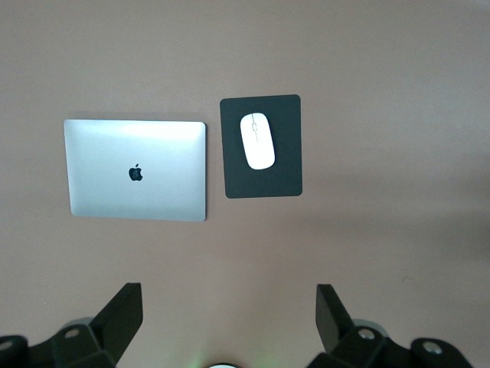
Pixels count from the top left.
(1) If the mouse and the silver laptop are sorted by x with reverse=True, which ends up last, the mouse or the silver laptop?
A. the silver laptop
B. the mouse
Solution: A
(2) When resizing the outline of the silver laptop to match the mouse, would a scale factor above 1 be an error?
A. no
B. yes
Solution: B
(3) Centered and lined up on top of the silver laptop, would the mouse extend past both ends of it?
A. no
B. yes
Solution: A
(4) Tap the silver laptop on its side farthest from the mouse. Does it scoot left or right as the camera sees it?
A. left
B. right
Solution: B
